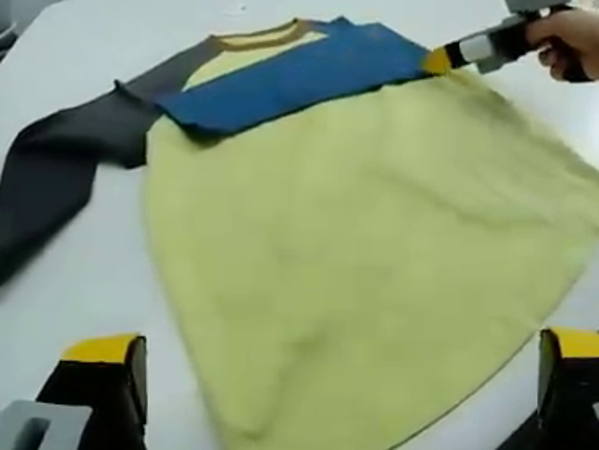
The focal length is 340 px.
Input: The surface at 265,67: how much farther than the yellow garment near 362,216?
Output: about 11.1 cm
Input: Determine the distance from the yellow garment near 362,216 to the dark grey sleeve near 54,176.
Output: about 25.3 cm
Input: At what distance from the camera does the dark grey sleeve near 54,176 appear?
Output: about 23.7 cm
Input: Camera-to-surface at 447,2 range?
Output: about 54.9 cm
